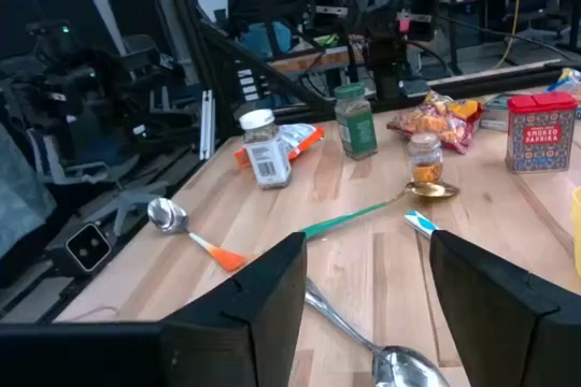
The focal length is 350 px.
If the small brown-filled jar seen at (424, 144) is pushed straight away from the red-lidded jar seen at (541, 112), which way does the small brown-filled jar seen at (424, 144) slide in the image, right or left? left
From the camera's viewpoint, should the small brown-filled jar seen at (424, 144) be moved right or left to close the sideways gap to the red-lidded jar seen at (541, 112)? right
